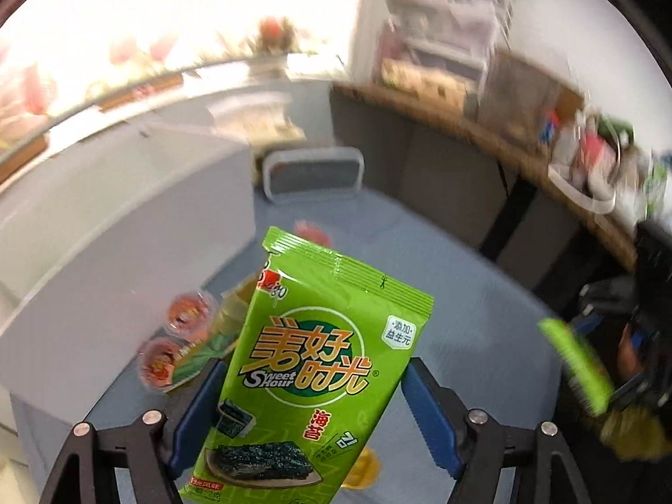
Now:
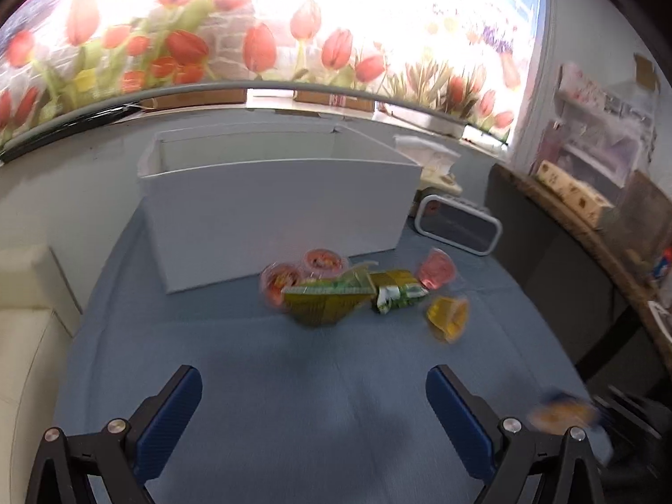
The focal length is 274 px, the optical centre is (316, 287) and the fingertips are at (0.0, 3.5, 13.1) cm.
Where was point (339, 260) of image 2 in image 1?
[201, 300]
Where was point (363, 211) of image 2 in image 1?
[206, 223]
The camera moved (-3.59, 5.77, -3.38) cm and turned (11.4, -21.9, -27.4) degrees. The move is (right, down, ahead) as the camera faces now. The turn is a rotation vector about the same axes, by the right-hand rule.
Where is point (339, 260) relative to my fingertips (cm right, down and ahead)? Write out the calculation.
Match in image 1: (201, 300)
Lens distortion: small
Corrected for the turn = (201, 300) rotated by (-11.4, 21.9, 27.4) degrees = (302, 324)
Disparity in y = 324 - 260 = 64 px
Pixels from centre = 324 - 287 = 37 px
Depth = (focal length * move down - pixels from centre * move ahead) / disparity = (274 * 5.77 - 37 * (-3.38)) / 64 = (1580.98 - (-125.06)) / 64 = 1706.04 / 64 = 26.7 cm
Right of the camera = (x - centre x) * depth / focal length = (339 - 316) * 26.7 / 274 = 2.2 cm
Down from the camera = (y - centre y) * depth / focal length = (260 - 287) * 26.7 / 274 = -2.6 cm
From the fingertips = (right, down, depth) - fingertips = (2.2, -2.6, 26.7) - (0.0, 3.5, 13.1) = (2.2, -6.1, 13.6) cm
Between the fingers? no
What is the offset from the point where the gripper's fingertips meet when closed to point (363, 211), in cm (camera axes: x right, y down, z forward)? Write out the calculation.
Match in image 1: (206, 223)
Lens distortion: small
Corrected for the turn = (206, 223) rotated by (-11.4, 21.9, 27.4) degrees = (340, 264)
Disparity in y = 264 - 211 = 53 px
Pixels from centre = 264 - 287 = -23 px
Depth = (focal length * move down - pixels from centre * move ahead) / disparity = (274 * 5.77 - (-23) * (-3.38)) / 53 = (1580.98 - 77.74) / 53 = 1503.24 / 53 = 28.4 cm
Right of the camera ≈ 5.1 cm
Down from the camera ≈ -8.2 cm
From the fingertips = (right, down, depth) - fingertips = (5.1, -8.2, 28.4) - (0.0, 3.5, 13.1) = (5.1, -11.7, 15.3) cm
Between the fingers? no
